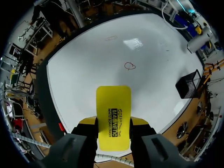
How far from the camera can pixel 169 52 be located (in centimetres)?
24.0

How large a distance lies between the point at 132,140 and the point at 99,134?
2.01 inches

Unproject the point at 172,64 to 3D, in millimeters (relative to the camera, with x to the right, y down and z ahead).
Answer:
(245, -89, 230)

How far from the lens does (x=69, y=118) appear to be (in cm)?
22.9

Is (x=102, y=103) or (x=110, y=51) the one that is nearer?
(x=102, y=103)

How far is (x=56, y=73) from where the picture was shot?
0.269 metres

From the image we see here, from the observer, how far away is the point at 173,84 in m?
0.217

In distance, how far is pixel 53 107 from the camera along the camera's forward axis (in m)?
0.244

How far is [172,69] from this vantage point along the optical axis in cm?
22.6

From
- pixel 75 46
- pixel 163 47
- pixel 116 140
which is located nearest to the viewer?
pixel 116 140

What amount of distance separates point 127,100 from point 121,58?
0.191 metres

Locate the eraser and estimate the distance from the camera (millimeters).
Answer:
[114, 117], 94 millimeters

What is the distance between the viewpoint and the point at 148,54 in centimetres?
24.6

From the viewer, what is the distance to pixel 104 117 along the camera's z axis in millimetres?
93

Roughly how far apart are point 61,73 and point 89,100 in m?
0.190

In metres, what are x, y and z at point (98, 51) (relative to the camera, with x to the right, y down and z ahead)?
(-0.060, -0.134, 0.265)

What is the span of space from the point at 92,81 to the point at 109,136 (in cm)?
19.3
